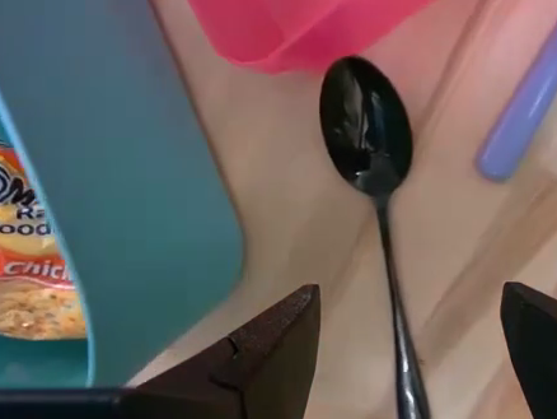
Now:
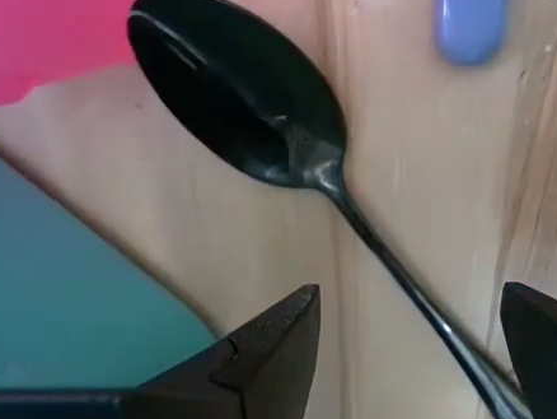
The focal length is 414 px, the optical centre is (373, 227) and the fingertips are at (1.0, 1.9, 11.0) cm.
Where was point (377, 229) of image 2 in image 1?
[391, 236]
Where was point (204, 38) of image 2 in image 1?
[365, 89]
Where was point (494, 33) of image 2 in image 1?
[508, 170]
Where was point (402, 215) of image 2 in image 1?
[410, 235]
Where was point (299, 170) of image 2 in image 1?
[369, 180]
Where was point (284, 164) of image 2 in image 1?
[360, 174]
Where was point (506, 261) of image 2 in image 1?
[452, 292]
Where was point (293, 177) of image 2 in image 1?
[363, 183]
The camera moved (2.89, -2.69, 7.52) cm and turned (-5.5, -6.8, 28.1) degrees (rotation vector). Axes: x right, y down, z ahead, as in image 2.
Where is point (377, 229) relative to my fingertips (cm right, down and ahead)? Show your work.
In image 1: (391, 236)
Lens distortion: small
Without the rotation = (391, 236) rotated by (5.5, 6.8, -28.1) degrees = (431, 176)
Shift in x = 431 − 377 = 54 px
Pixels from centre = 431 − 373 = 58 px
Depth = (focal length × move right − pixels from centre × move ahead) / shift = (414 × 2.89 − 58 × 7.52) / 54 = (1196.46 − 436.16) / 54 = 760.3 / 54 = 14.1 cm
Right of the camera = (x − centre x) × depth / focal length = (377 − 373) × 14.1 / 414 = 0.1 cm
Down from the camera = (y − centre y) × depth / focal length = (229 − 227) × 14.1 / 414 = 0.1 cm
Offset = (right, down, depth) − fingertips = (0.1, 0.1, 14.1) − (1.0, 1.9, 11.0) = (-0.9, -1.8, 3.1) cm
If I closed now, would that point be between the fingertips? no
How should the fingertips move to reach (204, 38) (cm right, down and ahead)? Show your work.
In image 1: (365, 89)
Lens distortion: small
Without the rotation = (365, 89) rotated by (5.5, 6.8, -28.1) degrees = (337, 55)
Shift in x = 337 − 204 = 133 px
Pixels from centre = 337 − 373 = -36 px
Depth = (focal length × move right − pixels from centre × move ahead) / shift = (414 × 2.89 − (-36) × 7.52) / 133 = (1196.46 − (-270.72)) / 133 = 1467.18 / 133 = 11.0 cm
Right of the camera = (x − centre x) × depth / focal length = (204 − 373) × 11.0 / 414 = -4.5 cm
Down from the camera = (y − centre y) × depth / focal length = (38 − 227) × 11.0 / 414 = -5.0 cm
Offset = (right, down, depth) − fingertips = (-4.5, -5.0, 11.0) − (1.0, 1.9, 11.0) = (-5.5, -6.9, 0.0) cm
If I closed now, would that point be between the fingertips? no
